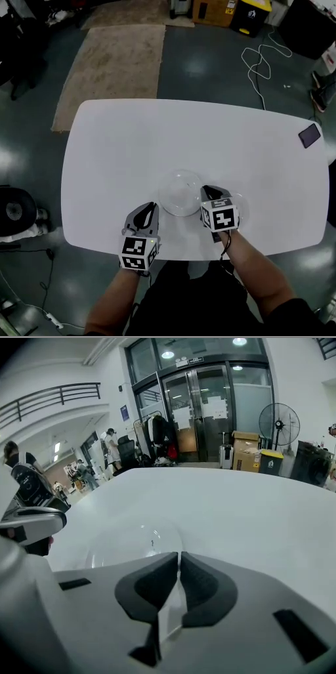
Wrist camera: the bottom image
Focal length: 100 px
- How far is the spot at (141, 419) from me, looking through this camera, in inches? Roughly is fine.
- about 95 inches
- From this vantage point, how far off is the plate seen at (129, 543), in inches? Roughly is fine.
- about 6 inches
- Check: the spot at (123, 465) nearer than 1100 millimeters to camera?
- no
